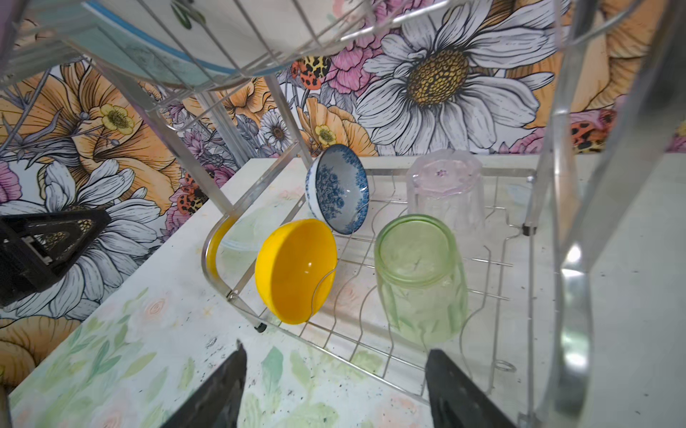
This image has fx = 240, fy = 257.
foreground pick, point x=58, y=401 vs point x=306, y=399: Point x=306, y=399
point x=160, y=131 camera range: 21.9 centimeters
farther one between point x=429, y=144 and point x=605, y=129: Point x=429, y=144
